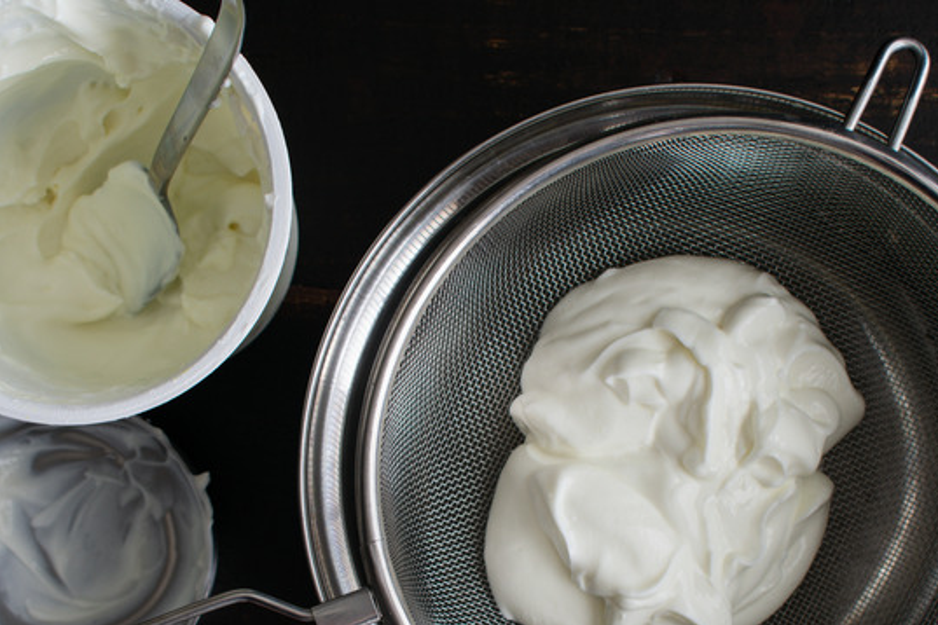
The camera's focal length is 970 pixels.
Tell me how far into the scene the sieve hook handle near 909,95 sits, measured from the camera. Report lengths in cm. Round it.
Answer:
27
What is the maximum extent of the sieve hook handle near 909,95 (cm)? Round it.
Answer:
3
